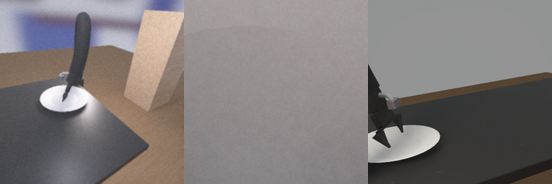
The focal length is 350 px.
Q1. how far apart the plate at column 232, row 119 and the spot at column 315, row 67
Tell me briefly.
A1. Estimated: 0.035 meters.

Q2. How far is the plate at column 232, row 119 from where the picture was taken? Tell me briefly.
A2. About 0.120 meters.

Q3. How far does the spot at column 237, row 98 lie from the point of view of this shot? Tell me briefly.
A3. I'd estimate 0.122 meters.

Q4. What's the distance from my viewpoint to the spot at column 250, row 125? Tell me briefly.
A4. I'd estimate 0.120 meters.

